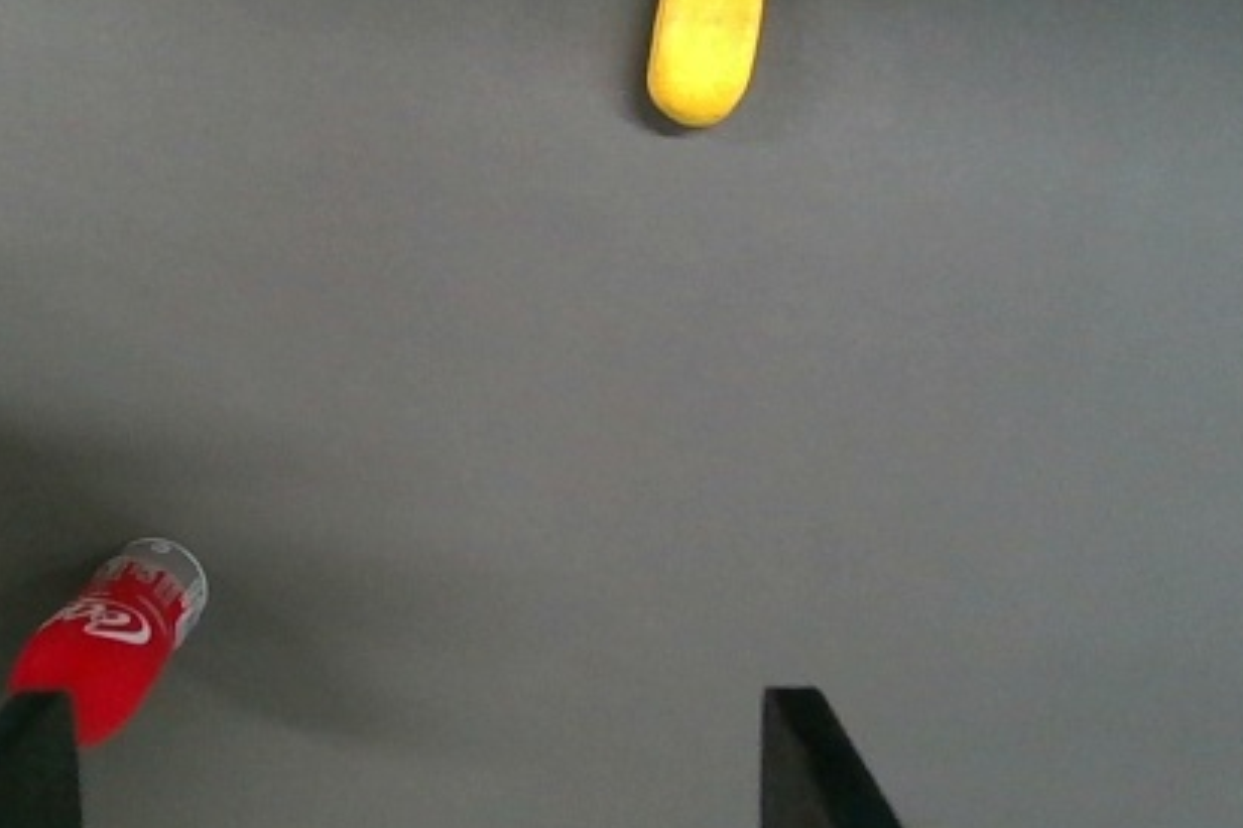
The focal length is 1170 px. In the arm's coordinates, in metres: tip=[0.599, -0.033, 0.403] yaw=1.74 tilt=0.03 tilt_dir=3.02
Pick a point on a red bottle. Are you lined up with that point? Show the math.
Red bottle: pixel (113, 642)
Spot straight below the gripper: (458, 333)
Offset right in the image: about -0.143 m
Offset up in the image: about -0.112 m
Image right, in the arm's axes = (cos(yaw), sin(yaw)) = (cos(1.74), sin(1.74)) = (-0.168, 0.986)
Image up, in the arm's axes = (-sin(yaw), cos(yaw)) = (-0.986, -0.168)
Move = offset right * image right + offset up * image up = -0.143 * (-0.168, 0.986) + (-0.112) * (-0.986, -0.168) = (0.134, -0.122) m
Goal = tip + move = (0.599, -0.033) + (0.134, -0.122) = (0.733, -0.155) m
Distance to move = sqrt(0.134^2 + (-0.122)^2) = 0.181 m
Lined up (within 0.02 m)? 0.181 >= 0.02, so no
